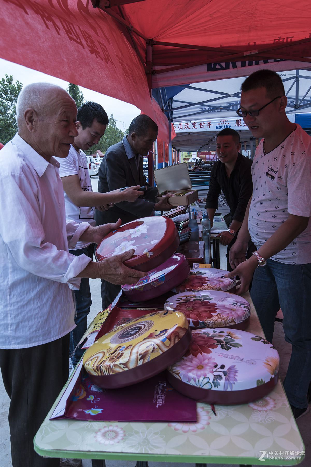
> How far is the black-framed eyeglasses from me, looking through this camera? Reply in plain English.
The black-framed eyeglasses sits about 99.1 cm away.
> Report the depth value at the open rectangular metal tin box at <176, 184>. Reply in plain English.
I'd say 188.9 cm.
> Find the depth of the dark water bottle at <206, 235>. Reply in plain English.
Roughly 168.2 cm.
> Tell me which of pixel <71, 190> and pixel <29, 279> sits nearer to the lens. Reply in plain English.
pixel <29, 279>
